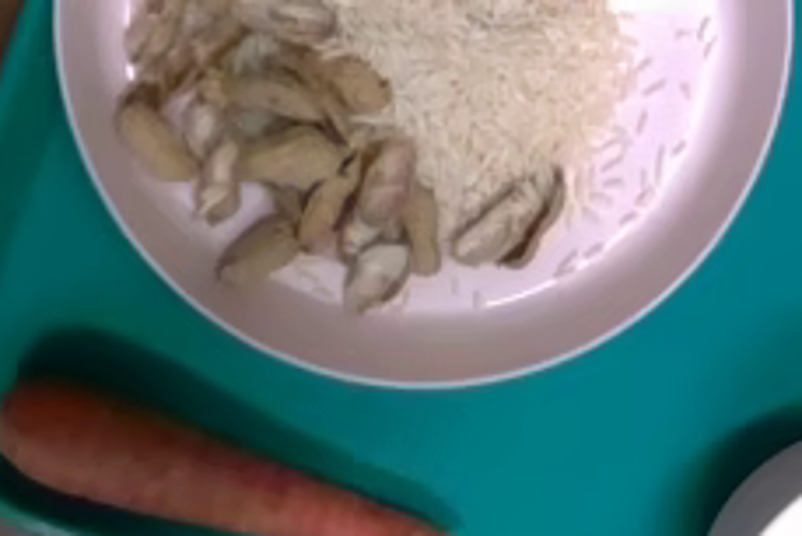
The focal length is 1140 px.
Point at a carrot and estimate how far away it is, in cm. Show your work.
Location: (96, 446)
Edge pixels: (213, 528), (240, 448)
Span in pixels = sqrt((240 - 213)^2 + (528 - 448)^2) = 84 px
True span ≈ 2.1 cm
Distance = focal length * true span / span in pixels = 1140 * 2.1 / 84 = 28.5 cm
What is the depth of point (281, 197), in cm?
29.6
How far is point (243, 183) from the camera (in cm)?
29.9
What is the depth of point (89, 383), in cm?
30.9
